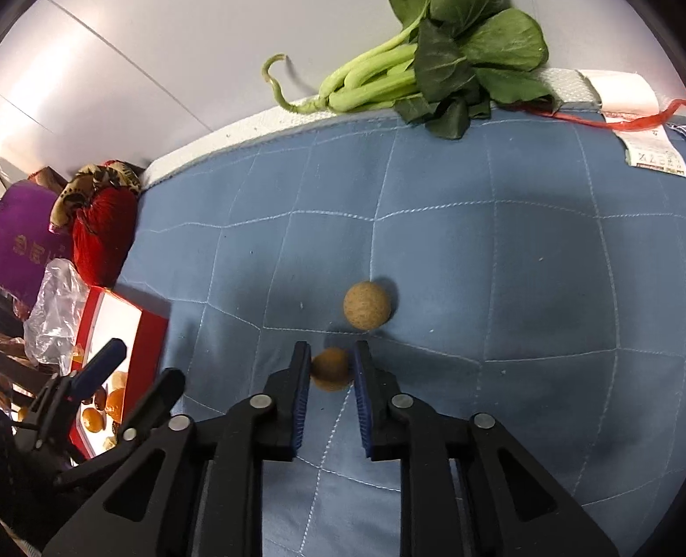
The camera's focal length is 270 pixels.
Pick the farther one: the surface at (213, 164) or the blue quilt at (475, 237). the surface at (213, 164)
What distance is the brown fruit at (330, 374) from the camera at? about 11.6 centimetres
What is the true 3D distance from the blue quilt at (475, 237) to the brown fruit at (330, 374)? about 9.5 centimetres
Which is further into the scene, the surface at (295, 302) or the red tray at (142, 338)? the red tray at (142, 338)
